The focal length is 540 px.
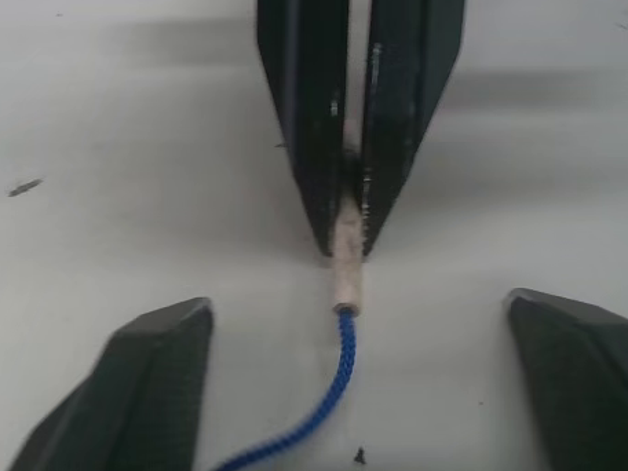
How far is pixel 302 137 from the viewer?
0.095 meters

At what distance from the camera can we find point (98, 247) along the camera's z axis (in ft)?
0.364

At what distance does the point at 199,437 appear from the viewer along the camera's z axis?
0.088m

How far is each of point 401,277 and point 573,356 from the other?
3.7 centimetres

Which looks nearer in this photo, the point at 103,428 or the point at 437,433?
the point at 103,428

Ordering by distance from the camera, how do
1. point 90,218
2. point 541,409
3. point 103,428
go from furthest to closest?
point 90,218, point 541,409, point 103,428

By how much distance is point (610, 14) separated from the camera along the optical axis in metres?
0.149

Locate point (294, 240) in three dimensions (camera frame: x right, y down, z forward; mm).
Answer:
(-4, 1, 108)

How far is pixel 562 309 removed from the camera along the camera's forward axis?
0.083m

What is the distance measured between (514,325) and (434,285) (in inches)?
0.64

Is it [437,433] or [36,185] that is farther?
[36,185]

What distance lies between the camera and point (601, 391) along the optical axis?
0.223 ft

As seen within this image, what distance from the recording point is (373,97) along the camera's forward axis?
9.3cm

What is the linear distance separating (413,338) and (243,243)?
1.51 inches

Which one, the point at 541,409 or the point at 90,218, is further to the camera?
the point at 90,218

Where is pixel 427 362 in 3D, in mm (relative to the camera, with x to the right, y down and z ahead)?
(20, 23, 96)

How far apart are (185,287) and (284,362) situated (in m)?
0.025

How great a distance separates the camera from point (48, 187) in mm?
120

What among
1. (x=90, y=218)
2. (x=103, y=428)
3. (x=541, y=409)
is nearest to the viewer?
(x=103, y=428)

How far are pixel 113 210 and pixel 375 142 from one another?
0.058 meters

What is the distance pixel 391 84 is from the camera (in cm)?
9.1

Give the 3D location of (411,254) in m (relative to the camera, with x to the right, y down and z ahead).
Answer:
(0.019, 0.004, 0.107)
